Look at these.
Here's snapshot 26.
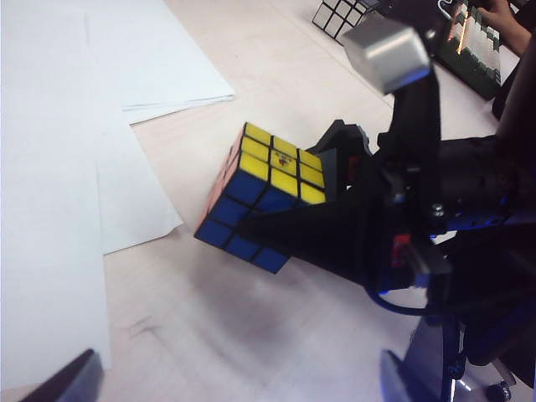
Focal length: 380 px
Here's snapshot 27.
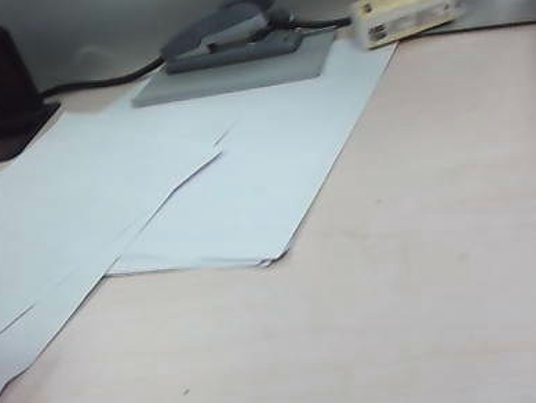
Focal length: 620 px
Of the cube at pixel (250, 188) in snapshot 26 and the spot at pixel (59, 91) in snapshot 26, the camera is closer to the cube at pixel (250, 188) in snapshot 26.
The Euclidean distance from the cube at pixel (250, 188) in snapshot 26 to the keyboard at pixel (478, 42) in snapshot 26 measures 28.5 inches.
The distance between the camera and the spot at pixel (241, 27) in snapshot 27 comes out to 22.8 inches.
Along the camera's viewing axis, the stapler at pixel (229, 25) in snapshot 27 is 22.9 inches out.
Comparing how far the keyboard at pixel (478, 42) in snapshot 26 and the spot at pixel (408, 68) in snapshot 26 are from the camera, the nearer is the spot at pixel (408, 68) in snapshot 26.
